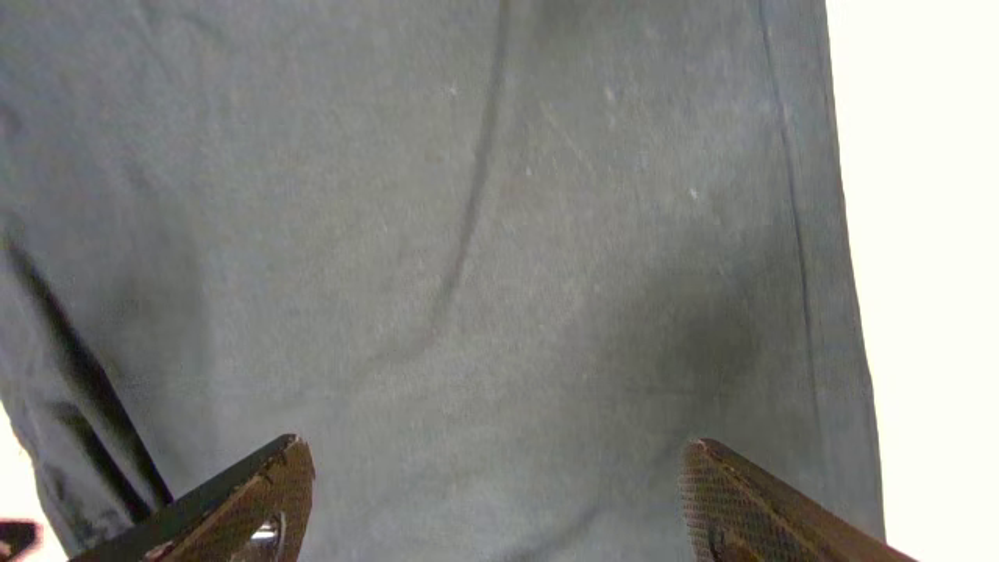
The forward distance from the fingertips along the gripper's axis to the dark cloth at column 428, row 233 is 0.189 meters.
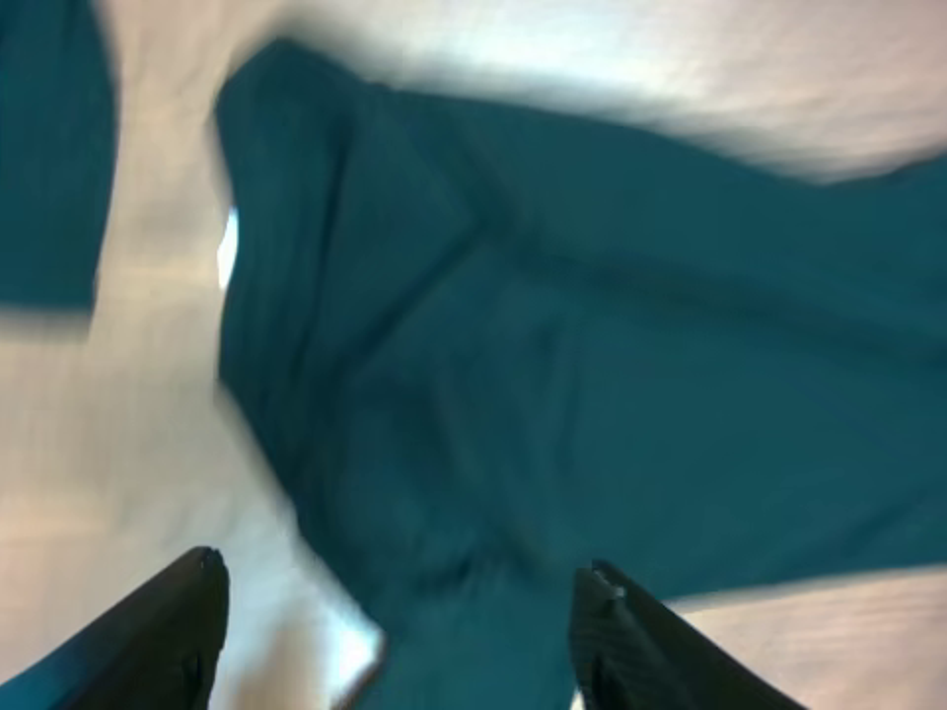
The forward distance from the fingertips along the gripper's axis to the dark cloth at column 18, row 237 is 0.301 meters.
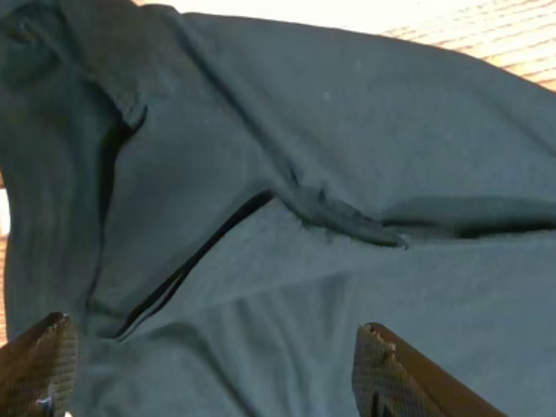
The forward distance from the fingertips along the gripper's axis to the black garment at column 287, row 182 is 0.187 meters.
